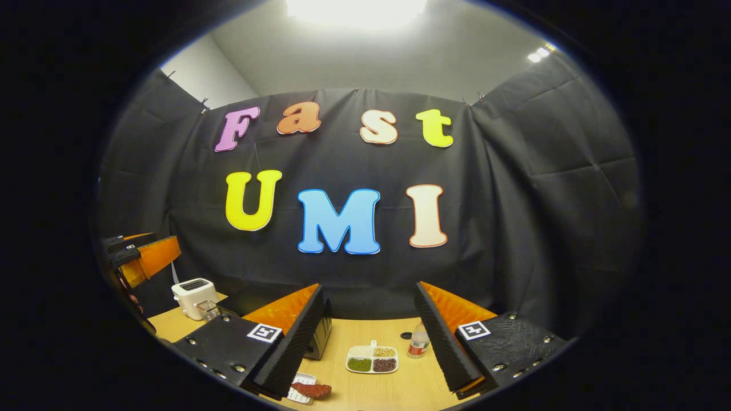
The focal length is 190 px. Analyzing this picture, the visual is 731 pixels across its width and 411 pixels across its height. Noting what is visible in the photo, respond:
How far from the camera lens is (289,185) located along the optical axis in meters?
0.70

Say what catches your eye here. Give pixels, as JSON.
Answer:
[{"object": "table", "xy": [366, 389]}]

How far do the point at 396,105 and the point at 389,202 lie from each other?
0.57m

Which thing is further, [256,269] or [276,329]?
[256,269]

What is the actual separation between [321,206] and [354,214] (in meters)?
0.13

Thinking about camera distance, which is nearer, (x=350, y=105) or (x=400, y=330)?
(x=400, y=330)

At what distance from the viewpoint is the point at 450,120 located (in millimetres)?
781

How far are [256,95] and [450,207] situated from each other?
263.5 centimetres

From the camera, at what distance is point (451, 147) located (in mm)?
756

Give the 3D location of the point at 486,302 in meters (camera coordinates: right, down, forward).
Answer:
(0.569, 0.501, 0.625)

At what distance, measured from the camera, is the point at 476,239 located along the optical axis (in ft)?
2.27

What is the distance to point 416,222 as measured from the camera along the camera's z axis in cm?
69.9

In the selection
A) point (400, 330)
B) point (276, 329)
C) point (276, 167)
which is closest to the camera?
point (276, 329)

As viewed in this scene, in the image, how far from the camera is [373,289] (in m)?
0.66

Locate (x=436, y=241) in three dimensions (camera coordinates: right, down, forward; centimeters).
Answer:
(28.2, 14.8, 69.1)

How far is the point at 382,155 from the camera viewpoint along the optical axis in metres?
0.73

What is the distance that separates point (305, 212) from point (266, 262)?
0.30 metres

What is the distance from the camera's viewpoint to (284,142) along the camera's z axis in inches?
28.24
